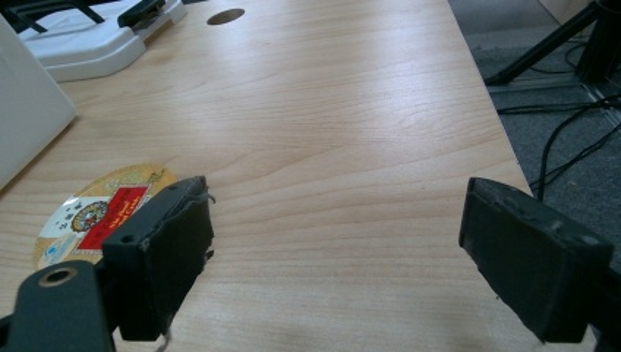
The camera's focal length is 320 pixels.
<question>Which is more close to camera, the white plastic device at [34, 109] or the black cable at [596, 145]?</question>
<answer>the white plastic device</answer>
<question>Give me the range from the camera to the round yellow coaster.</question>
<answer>14.7 cm or so.</answer>
